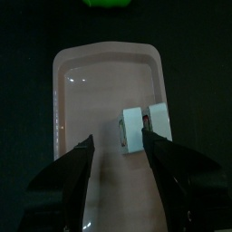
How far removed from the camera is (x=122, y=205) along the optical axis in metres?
0.17

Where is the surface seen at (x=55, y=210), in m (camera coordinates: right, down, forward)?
(-0.030, 0.034, 0.069)

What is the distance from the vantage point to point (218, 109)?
18.9 centimetres

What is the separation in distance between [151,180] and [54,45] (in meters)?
0.17

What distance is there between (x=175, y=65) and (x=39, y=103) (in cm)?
17.8

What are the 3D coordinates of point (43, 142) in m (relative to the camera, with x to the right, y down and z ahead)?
(-0.086, 0.023, 0.166)

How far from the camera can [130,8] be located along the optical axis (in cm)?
19.3

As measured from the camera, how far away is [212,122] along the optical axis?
0.19m

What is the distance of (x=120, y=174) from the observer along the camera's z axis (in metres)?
0.17

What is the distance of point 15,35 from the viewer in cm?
17.8

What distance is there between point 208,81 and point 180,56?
4.5cm

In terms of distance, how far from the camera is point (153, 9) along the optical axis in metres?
0.20

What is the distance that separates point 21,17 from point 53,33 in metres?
0.04

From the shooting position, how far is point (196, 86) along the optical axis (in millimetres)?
189

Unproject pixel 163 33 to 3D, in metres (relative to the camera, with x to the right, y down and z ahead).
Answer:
(0.065, -0.086, 0.194)

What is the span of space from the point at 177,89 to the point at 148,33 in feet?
0.22

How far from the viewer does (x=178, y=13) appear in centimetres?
19.9

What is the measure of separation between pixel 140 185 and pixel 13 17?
224 millimetres
